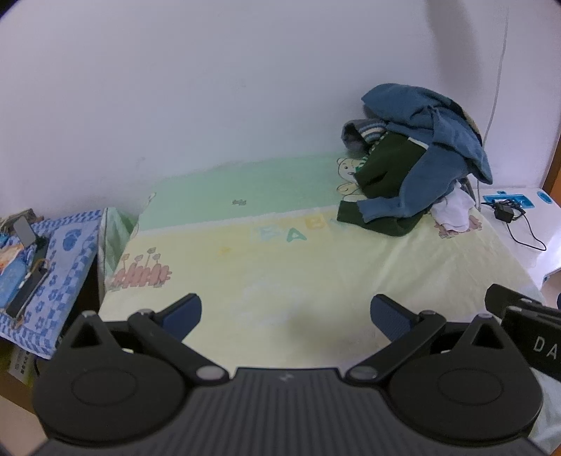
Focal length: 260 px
closer to camera (the spot at pixel [298, 384] vs the spot at pixel [173, 217]): the spot at pixel [298, 384]
point-to-point distance the spot at pixel [298, 384]–the spot at pixel [173, 217]: 534 mm
z offset the spot at pixel [134, 189] from the spot at pixel [374, 133]: 128 mm
distance camera to the spot at pixel [390, 393]: 51 mm
relative depth the spot at pixel [365, 77] wrt the spot at pixel [149, 52]: 116 mm
3D distance between the spot at pixel [149, 52] and the spot at pixel [390, 393]: 695 mm
